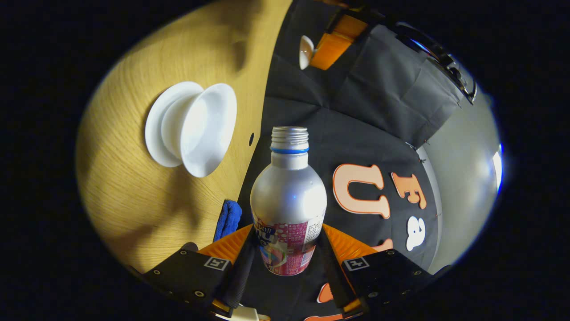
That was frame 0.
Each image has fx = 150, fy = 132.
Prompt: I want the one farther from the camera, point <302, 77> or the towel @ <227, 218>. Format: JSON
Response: {"estimate": "point <302, 77>"}

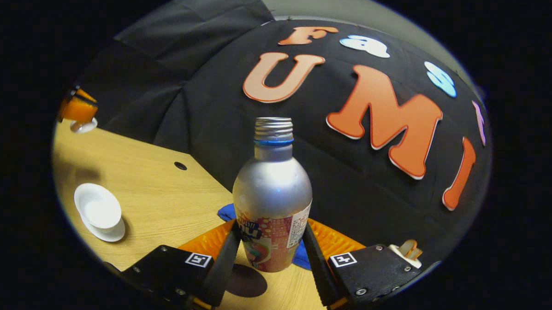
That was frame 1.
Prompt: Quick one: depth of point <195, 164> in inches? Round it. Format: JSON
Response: {"estimate_in": 22}

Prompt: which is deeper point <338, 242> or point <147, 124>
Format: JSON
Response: {"estimate": "point <147, 124>"}

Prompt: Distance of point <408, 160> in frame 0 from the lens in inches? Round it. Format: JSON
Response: {"estimate_in": 33}

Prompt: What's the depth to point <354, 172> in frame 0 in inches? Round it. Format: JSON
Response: {"estimate_in": 25}

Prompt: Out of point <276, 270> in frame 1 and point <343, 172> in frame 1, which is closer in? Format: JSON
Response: {"estimate": "point <276, 270> in frame 1"}

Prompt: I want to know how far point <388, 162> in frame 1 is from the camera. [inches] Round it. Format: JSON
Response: {"estimate_in": 13}

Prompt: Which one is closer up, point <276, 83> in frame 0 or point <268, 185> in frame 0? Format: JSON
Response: {"estimate": "point <268, 185> in frame 0"}

